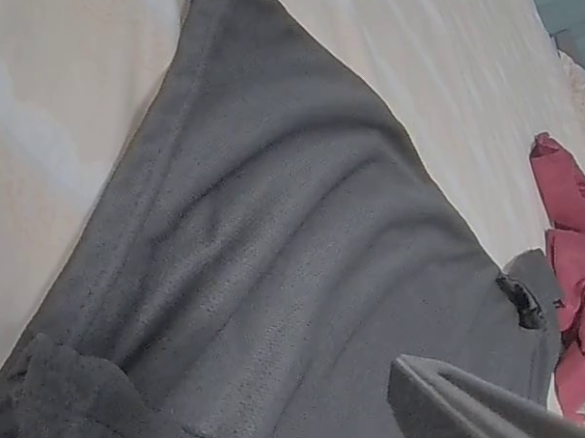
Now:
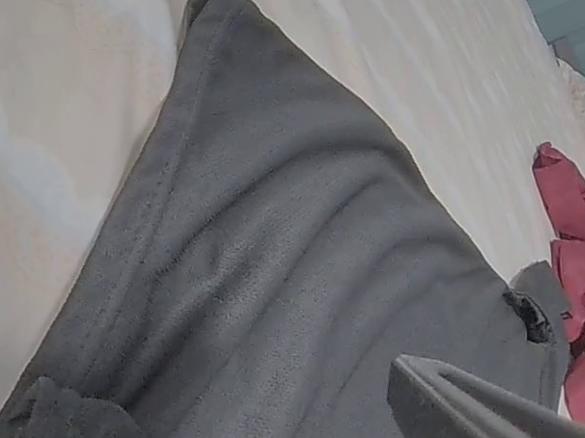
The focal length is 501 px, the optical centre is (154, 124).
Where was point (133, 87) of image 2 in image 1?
[137, 56]
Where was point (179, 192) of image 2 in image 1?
[179, 160]
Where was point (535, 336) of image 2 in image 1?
[527, 322]
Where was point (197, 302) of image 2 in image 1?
[195, 268]
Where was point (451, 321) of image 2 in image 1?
[443, 302]
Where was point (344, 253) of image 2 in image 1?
[339, 228]
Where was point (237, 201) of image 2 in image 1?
[236, 171]
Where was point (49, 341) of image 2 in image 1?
[50, 300]
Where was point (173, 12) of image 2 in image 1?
out of view
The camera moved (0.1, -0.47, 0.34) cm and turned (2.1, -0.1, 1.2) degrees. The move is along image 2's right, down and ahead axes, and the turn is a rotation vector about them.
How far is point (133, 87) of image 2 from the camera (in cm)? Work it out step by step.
Same point in image 1: (137, 56)
Lens distortion: small
Corrected for the turn = (137, 56) rotated by (-2.1, 0.1, -1.2) degrees = (137, 75)
Parallax in y = 75 - 87 = -12 px
Pixels from centre = 75 - 124 = -49 px
Depth = (focal length * move down - pixels from centre * move ahead) / parallax = (501 * (-0.47) - (-49) * 0.34) / (-12) = (-235.47 - (-16.66)) / (-12) = -218.81 / (-12) = 18.2 cm
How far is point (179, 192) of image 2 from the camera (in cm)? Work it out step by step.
Same point in image 1: (179, 160)
Lens distortion: small
Corrected for the turn = (179, 160) rotated by (-2.1, 0.1, -1.2) degrees = (181, 178)
Parallax in y = 178 - 192 = -14 px
Pixels from centre = 178 - 124 = 54 px
Depth = (focal length * move down - pixels from centre * move ahead) / parallax = (501 * (-0.47) - 54 * 0.34) / (-14) = (-235.47 - 18.36) / (-14) = -253.83 / (-14) = 18.1 cm
